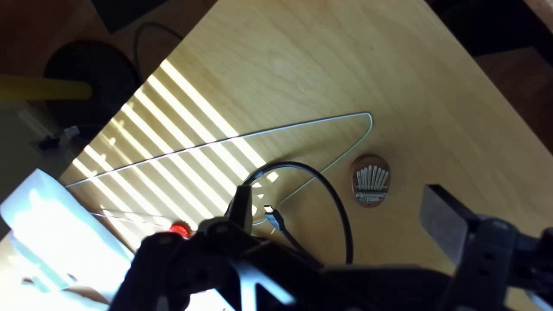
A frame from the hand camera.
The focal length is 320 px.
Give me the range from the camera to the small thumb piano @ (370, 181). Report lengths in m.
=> It's 0.403 meters away.
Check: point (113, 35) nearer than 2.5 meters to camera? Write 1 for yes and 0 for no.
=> 1
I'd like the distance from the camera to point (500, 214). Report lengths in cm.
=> 42.6 centimeters from the camera.
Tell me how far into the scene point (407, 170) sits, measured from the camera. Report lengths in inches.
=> 16.5 inches or so.
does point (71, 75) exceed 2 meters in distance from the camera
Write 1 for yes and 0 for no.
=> 0
